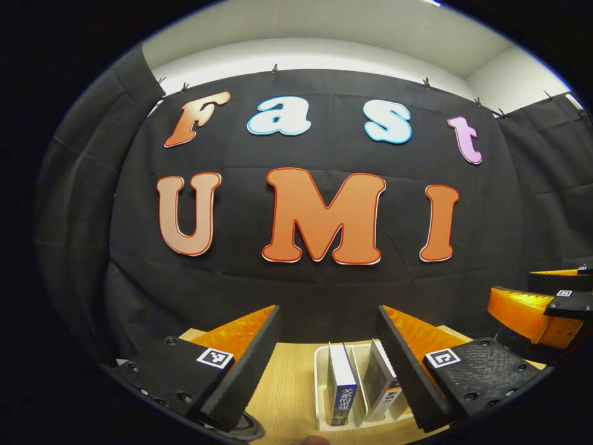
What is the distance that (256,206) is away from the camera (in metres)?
0.594

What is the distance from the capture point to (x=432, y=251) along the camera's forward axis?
54.9 cm

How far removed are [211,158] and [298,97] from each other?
15.63 inches

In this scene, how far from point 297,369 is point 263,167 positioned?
0.738 m

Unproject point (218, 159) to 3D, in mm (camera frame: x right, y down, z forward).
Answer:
(-275, -245, 613)

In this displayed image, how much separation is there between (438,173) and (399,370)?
712mm

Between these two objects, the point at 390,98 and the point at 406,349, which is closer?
the point at 406,349

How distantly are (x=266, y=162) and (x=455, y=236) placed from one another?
0.718 meters

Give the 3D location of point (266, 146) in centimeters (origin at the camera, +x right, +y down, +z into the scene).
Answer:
(-10.5, -28.0, 59.6)

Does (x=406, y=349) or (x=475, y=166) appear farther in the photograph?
(x=475, y=166)

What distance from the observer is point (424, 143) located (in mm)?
546

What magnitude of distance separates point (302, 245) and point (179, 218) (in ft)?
1.513

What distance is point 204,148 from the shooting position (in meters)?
0.621

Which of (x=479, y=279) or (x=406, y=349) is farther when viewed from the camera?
(x=479, y=279)

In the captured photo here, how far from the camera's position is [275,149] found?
0.593 metres

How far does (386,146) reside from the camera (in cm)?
56.2

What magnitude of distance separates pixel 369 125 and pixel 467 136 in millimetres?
483

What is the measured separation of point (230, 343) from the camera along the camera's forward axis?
0.084 metres

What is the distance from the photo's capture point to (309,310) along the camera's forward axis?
60.1cm

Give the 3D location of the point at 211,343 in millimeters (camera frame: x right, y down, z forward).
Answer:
(-50, 73, 81)

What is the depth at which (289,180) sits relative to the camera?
581mm
